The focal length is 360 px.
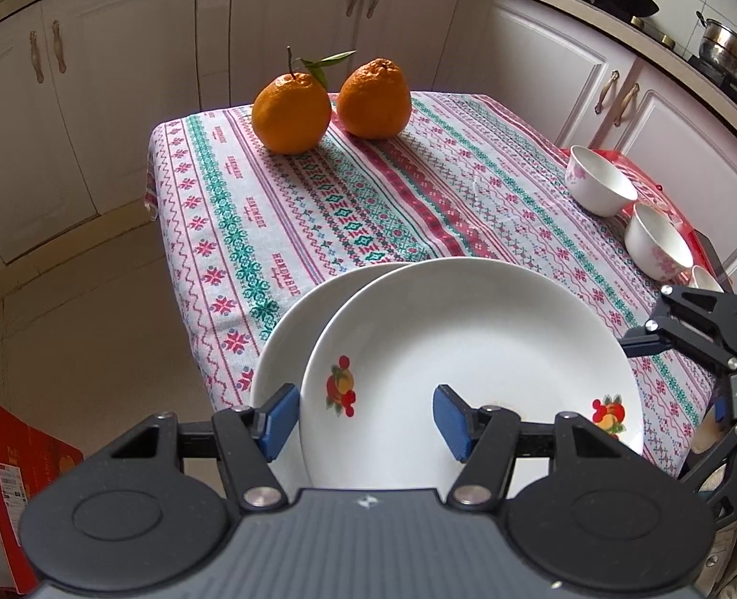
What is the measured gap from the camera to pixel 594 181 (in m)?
0.343

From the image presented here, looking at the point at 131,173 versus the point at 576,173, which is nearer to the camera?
the point at 576,173

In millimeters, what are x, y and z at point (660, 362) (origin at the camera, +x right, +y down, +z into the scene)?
(297, 62, 267)

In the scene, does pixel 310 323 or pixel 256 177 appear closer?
pixel 310 323

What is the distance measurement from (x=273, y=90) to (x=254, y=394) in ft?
0.874

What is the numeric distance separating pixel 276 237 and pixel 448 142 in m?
0.271

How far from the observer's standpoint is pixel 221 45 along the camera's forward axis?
671 mm

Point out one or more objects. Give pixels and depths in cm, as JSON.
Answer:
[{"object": "patterned tablecloth", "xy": [372, 201], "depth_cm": 30.8}]

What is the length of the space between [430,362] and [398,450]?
0.047 meters

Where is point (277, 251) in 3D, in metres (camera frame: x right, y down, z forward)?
(-0.066, -0.035, 0.254)

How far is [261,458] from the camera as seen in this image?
7.2 cm

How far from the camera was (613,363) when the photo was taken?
15.7cm

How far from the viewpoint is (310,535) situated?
49 mm

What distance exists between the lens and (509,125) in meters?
0.497

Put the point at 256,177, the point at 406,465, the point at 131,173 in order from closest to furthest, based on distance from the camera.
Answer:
1. the point at 406,465
2. the point at 256,177
3. the point at 131,173

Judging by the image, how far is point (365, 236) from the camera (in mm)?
279

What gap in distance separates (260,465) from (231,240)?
0.213 m

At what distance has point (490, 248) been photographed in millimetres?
302
